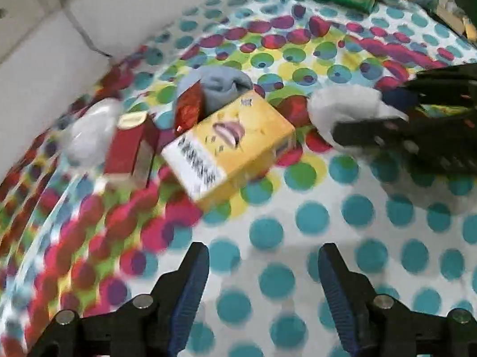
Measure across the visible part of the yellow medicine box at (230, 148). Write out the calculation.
Real size ≈ 8.4 cm
Edge pixels: (180, 183), (279, 114)
Size in pixels = √((279 - 180)² + (183 - 114)²) = 121 px
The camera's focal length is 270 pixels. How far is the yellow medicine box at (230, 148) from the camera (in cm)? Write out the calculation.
Depth = focal length · real size / size in pixels = 270 · 8.4 / 121 = 18.7 cm
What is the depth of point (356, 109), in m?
0.179
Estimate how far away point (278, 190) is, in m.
0.199
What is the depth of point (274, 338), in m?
0.154
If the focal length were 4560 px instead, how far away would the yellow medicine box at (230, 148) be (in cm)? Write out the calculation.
Depth = focal length · real size / size in pixels = 4560 · 8.4 / 121 = 316.6 cm
